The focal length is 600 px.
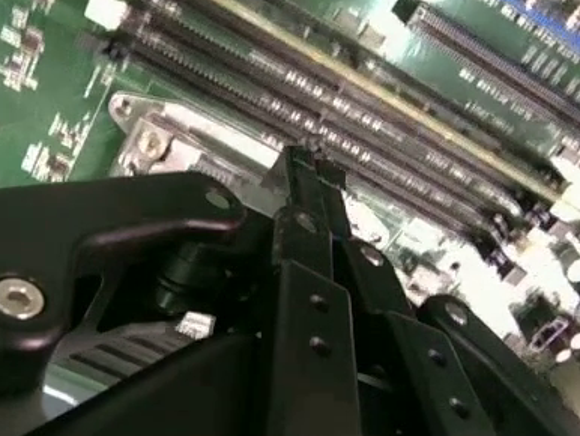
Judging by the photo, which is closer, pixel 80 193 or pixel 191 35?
pixel 80 193

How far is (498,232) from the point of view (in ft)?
0.655

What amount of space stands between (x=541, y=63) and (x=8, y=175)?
17.1cm

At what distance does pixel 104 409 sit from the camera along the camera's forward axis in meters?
0.068

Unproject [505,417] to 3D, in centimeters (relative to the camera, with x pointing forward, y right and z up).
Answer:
(10.4, 3.7, -3.4)

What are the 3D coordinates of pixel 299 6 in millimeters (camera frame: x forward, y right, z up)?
(168, 3, 60)

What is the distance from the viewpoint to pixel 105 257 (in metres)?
0.091

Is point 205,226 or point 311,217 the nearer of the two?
point 205,226

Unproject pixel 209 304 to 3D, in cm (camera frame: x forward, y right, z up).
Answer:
(11.3, -1.5, -1.6)

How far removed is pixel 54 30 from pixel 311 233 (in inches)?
4.14

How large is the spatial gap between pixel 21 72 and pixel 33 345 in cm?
13.3

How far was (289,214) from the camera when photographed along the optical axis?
12.2 centimetres

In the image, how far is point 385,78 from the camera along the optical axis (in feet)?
0.545

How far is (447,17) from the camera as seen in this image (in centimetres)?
16.4

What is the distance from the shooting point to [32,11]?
0.167 metres

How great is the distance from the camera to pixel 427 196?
0.199m

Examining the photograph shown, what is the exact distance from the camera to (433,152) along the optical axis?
0.190m

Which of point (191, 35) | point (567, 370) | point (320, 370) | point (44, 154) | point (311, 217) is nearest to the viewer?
point (320, 370)

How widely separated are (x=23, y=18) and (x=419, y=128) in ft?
0.402

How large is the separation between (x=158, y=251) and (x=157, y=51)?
8.7 cm

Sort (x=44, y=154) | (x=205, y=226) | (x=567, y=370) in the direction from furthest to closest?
(x=567, y=370) → (x=44, y=154) → (x=205, y=226)

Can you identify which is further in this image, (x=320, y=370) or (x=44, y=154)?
(x=44, y=154)

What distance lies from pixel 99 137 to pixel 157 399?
0.431 feet
